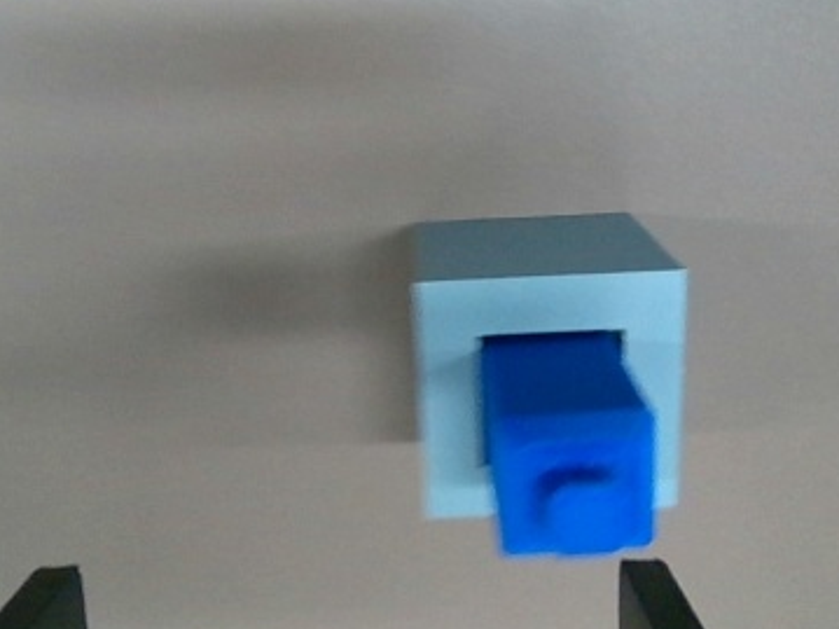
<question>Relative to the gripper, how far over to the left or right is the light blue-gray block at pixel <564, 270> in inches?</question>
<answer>Right 2.3 inches.</answer>
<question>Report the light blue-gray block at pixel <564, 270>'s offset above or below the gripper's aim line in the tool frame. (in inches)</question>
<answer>Up 1.0 inches.</answer>
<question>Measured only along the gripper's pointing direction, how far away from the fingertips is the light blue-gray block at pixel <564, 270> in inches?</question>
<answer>6.1 inches.</answer>
